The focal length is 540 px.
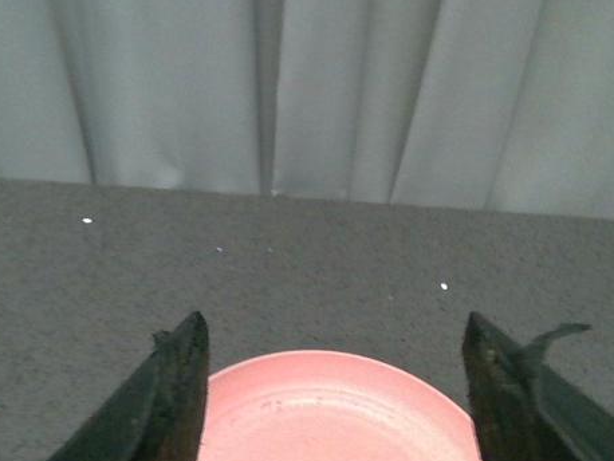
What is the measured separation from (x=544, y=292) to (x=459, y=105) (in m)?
0.187

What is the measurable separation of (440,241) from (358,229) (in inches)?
3.21

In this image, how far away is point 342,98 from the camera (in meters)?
0.509

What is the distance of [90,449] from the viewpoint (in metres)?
0.065

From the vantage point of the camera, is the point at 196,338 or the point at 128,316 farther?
the point at 128,316

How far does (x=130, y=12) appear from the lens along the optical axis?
473mm

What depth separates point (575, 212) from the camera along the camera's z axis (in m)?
0.584

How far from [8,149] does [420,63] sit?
43.5cm

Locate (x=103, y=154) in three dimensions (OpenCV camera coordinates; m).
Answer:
(-0.219, -0.082, 0.567)

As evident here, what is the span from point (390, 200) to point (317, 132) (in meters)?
0.114

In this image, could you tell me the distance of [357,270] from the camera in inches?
19.40

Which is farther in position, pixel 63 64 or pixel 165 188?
pixel 165 188

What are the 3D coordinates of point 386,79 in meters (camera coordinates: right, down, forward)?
(0.074, -0.141, 0.506)

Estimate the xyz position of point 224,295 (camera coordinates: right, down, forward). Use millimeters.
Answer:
(-70, 55, 451)

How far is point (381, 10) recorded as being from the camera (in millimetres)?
470

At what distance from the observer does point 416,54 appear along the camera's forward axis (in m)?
0.491

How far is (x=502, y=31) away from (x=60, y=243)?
438 millimetres

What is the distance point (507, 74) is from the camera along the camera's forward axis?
484 mm

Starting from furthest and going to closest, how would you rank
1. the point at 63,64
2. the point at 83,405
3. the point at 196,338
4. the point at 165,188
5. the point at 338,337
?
the point at 165,188, the point at 63,64, the point at 338,337, the point at 83,405, the point at 196,338

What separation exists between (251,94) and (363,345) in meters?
0.259

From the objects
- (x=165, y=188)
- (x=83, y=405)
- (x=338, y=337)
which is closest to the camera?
(x=83, y=405)

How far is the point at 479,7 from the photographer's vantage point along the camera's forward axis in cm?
44.9
